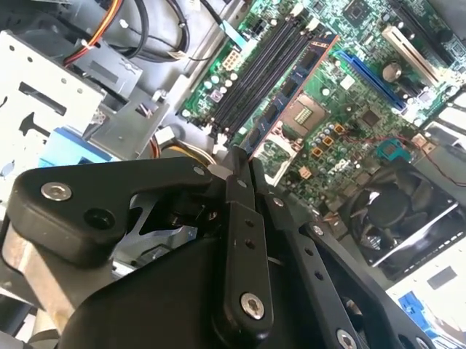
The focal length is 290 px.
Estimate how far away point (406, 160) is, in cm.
32.7
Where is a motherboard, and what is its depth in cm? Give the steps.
Location: (328, 79)
Opposite edges: (244, 19), (412, 137)
Span in the image = sqrt((412 - 244)^2 + (137 - 19)^2) = 205 px
Physical span: about 23.7 cm
Depth = focal length * physical span / span in the image = 290 * 23.7 / 205 = 33.5 cm
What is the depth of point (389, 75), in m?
0.313
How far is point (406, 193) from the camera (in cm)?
27.8
